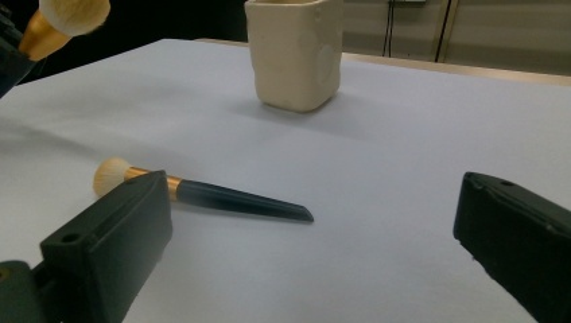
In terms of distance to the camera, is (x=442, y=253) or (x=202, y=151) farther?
(x=202, y=151)

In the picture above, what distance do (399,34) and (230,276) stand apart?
1.497 m

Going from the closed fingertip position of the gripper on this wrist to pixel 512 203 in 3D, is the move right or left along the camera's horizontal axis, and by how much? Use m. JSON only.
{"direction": "right", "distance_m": 0.041}

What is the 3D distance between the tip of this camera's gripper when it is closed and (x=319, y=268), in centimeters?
7.8

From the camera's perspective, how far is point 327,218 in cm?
19.7

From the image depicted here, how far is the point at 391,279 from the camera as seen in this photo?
0.158 m

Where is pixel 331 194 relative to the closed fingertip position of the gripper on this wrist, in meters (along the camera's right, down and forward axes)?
(0.026, 0.018, 0.103)

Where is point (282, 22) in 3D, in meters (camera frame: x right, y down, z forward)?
(-0.003, -0.126, 0.266)

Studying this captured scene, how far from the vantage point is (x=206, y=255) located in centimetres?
18.0

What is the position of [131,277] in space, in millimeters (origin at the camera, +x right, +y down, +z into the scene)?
(-36, 27, 68)

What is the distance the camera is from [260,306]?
0.152 m

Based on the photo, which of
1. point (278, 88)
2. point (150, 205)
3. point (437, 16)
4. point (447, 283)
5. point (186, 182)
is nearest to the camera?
point (150, 205)

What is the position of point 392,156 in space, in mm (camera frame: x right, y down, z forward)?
(90, -3, 245)

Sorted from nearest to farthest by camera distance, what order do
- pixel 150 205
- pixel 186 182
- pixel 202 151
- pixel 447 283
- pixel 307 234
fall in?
pixel 150 205, pixel 447 283, pixel 307 234, pixel 186 182, pixel 202 151

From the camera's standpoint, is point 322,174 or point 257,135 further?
point 257,135

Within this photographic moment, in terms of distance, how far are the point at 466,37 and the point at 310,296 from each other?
148.8cm

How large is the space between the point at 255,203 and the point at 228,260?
0.042 meters

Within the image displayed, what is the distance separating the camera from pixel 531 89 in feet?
1.072

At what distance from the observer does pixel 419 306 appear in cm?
14.5

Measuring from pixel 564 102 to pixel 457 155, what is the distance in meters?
0.161

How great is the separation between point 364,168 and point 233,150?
118 millimetres

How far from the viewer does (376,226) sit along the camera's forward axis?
0.616 ft

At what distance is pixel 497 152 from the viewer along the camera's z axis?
0.238m

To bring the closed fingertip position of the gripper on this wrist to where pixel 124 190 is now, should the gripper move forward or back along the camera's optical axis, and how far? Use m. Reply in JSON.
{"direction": "back", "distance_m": 0.037}

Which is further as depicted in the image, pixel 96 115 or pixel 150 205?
pixel 96 115

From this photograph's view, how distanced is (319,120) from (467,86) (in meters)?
0.190

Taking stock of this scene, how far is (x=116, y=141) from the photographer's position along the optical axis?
0.986ft
